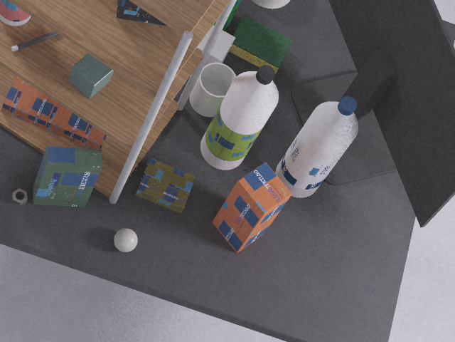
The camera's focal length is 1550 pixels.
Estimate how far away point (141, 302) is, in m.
3.420
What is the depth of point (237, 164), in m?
2.916
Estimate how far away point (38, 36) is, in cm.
269.2
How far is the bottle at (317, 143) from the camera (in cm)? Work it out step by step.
True size ~ 8.7 cm
Endpoints: (300, 130), (339, 159)
Size in pixels = sqrt((339 - 300)**2 + (159 - 130)**2) = 49 px
Distance from the camera = focal length * true size / size in pixels = 1550 * 8.7 / 49 = 275.2 cm
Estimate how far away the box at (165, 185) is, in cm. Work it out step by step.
True size ~ 9.1 cm
Endpoints: (142, 176), (188, 195)
Size in pixels = sqrt((188 - 142)**2 + (195 - 176)**2) = 50 px
Distance from the camera = focal length * true size / size in pixels = 1550 * 9.1 / 50 = 282.1 cm
